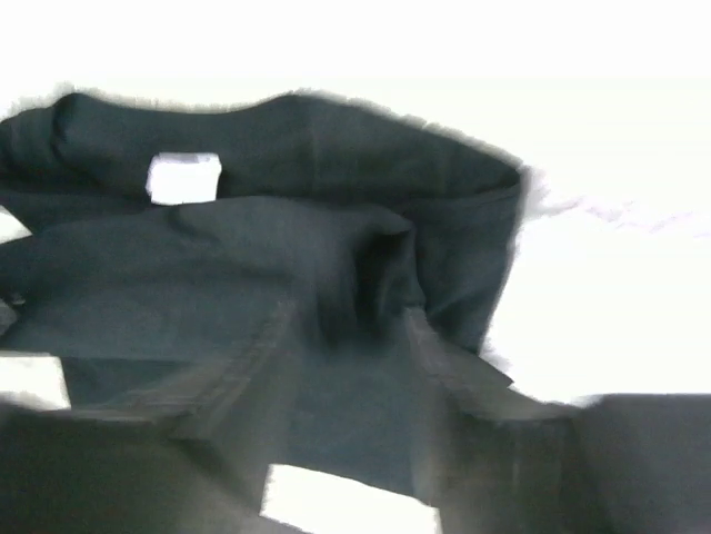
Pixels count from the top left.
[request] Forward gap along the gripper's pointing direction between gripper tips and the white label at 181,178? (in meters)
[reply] 0.097 m
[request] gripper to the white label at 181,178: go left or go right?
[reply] left
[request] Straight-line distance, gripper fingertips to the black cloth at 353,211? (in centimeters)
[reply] 6.9 cm
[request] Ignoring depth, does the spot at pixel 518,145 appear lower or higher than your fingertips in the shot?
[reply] higher
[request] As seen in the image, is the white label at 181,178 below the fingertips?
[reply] no
